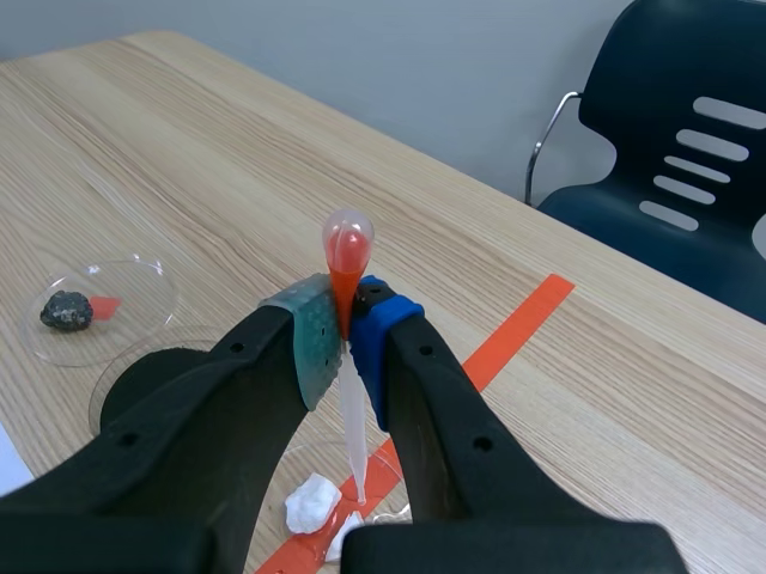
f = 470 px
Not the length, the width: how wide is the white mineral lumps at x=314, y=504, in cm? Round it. Close to 3 cm.
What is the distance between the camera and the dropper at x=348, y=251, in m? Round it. Approximately 0.09 m.
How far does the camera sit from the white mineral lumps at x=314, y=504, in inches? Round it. It's 9 in away.
